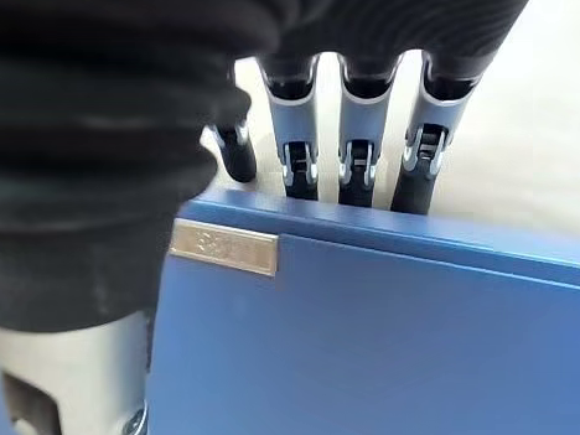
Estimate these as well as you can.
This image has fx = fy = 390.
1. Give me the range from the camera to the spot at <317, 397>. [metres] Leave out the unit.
0.144
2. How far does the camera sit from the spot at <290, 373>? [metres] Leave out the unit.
0.146
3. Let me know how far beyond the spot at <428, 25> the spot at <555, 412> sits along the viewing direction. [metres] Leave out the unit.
0.046
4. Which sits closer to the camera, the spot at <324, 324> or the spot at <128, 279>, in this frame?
spot at <128, 279>
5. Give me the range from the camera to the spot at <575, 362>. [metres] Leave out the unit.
0.119
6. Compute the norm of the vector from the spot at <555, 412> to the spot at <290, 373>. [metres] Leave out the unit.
0.087
